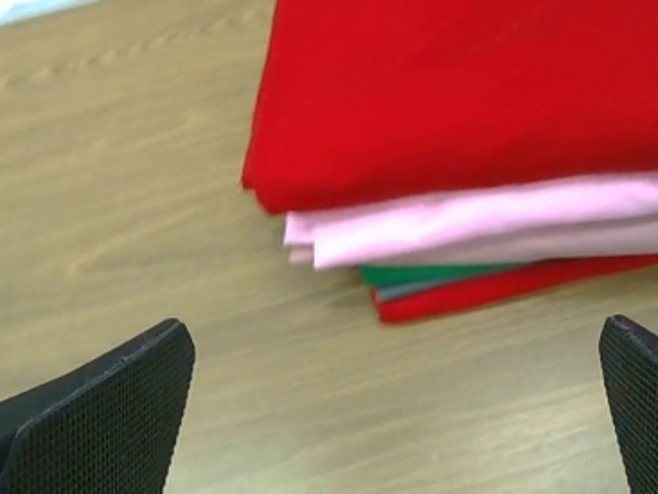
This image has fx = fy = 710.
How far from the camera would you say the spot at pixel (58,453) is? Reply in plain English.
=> That's 10.1 cm.
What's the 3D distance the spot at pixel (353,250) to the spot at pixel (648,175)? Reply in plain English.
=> My estimate is 15.1 cm.
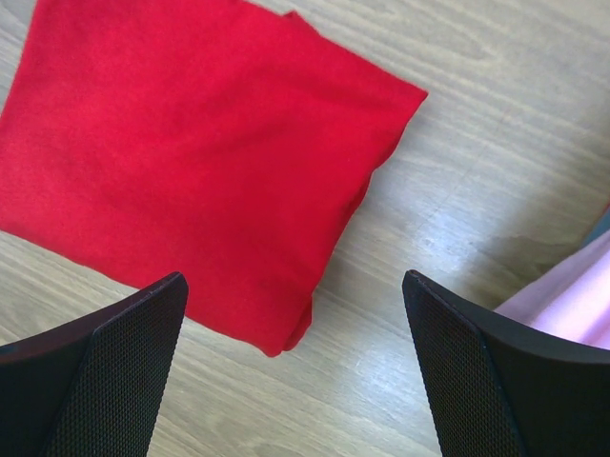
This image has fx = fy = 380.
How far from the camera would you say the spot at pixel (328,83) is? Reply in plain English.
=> That's 22.2 cm.
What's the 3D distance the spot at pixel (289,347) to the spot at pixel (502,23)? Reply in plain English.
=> My estimate is 24.1 cm.
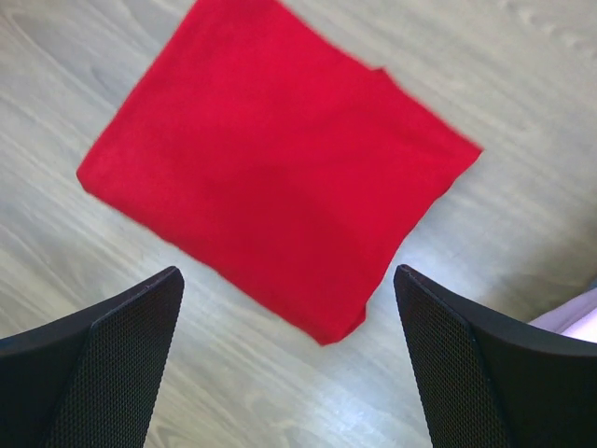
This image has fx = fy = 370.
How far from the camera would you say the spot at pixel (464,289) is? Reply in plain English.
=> That's 28.6 cm.
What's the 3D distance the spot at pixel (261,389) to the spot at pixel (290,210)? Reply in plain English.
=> My estimate is 14.9 cm.
